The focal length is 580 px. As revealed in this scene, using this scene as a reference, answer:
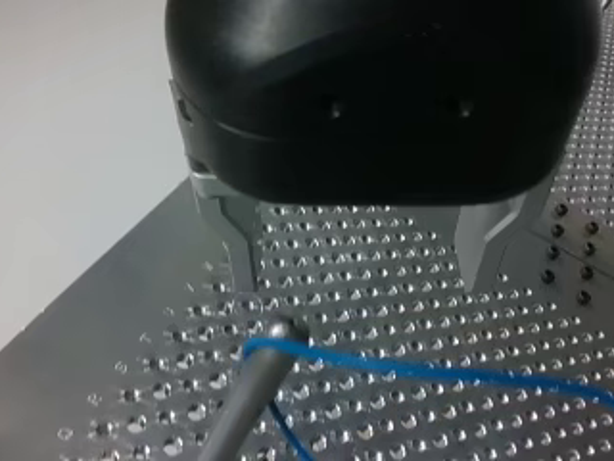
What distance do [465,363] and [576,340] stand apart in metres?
0.10

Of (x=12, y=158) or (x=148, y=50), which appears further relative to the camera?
(x=148, y=50)

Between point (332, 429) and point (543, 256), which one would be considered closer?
point (332, 429)

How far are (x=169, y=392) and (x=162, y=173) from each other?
0.15 meters

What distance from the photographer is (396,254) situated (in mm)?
404

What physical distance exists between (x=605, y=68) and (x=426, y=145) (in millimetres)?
776

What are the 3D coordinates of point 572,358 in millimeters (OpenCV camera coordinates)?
(181, 87, 393)

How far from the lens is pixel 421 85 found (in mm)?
78

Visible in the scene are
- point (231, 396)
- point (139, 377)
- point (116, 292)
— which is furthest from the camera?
point (116, 292)

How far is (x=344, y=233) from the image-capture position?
0.40 metres

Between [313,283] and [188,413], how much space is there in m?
0.11

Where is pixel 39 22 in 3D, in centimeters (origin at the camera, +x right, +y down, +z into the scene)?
(-19.6, -15.3, 43.9)

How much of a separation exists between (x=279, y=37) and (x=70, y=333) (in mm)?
257

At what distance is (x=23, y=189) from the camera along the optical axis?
0.34 m

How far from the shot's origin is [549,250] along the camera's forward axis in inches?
17.98

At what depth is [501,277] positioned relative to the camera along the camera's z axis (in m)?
0.42

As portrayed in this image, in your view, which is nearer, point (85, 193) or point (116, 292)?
point (116, 292)

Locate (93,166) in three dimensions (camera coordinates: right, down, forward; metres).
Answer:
(-0.132, -0.040, 0.366)

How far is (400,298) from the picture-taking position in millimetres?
377

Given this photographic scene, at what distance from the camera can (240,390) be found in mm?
166

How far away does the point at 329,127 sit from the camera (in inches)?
3.24

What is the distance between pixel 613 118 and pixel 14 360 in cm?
64.1

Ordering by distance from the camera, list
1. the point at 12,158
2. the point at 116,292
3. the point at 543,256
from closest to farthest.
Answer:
1. the point at 116,292
2. the point at 12,158
3. the point at 543,256
